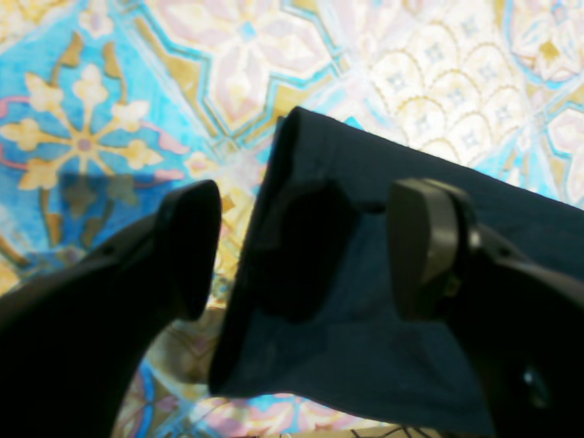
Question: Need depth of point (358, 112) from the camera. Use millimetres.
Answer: I'd say 178 millimetres.

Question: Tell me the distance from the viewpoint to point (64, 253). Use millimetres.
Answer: Looks like 162 millimetres.

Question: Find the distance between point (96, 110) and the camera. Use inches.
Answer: I'd estimate 6.1 inches.

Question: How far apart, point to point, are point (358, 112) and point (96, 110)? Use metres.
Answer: About 0.127 metres, straight-line.

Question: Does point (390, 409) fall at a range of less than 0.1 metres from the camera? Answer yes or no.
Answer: No.

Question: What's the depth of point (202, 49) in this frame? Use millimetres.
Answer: The camera is 159 millimetres from point (202, 49).

